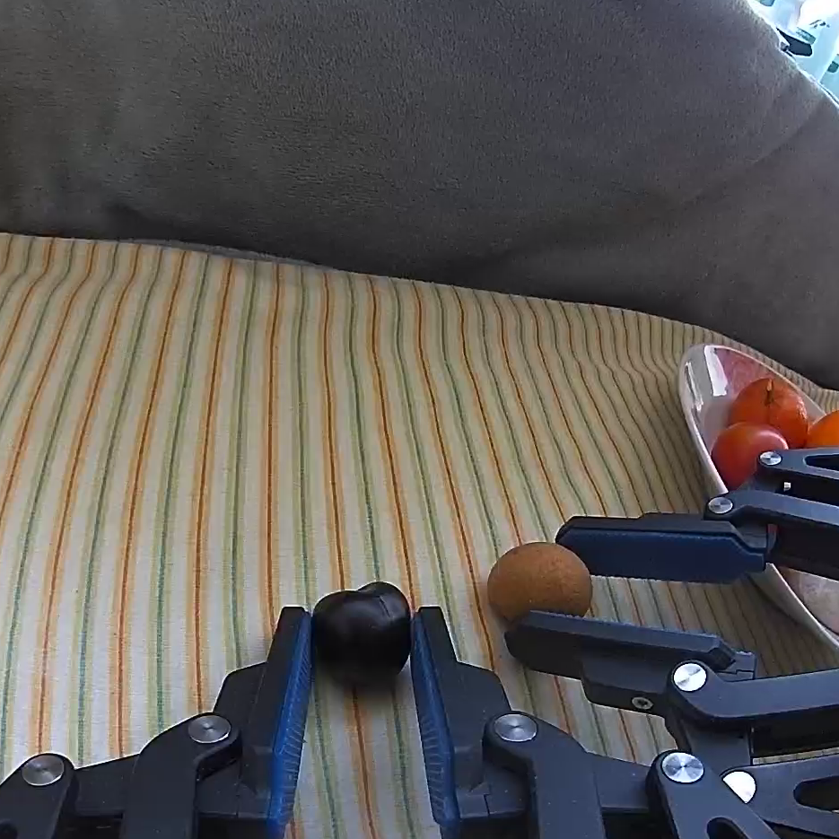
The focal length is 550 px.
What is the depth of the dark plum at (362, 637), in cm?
12.0
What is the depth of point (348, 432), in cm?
16.8
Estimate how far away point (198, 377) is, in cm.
16.7
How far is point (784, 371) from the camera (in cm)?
29.1
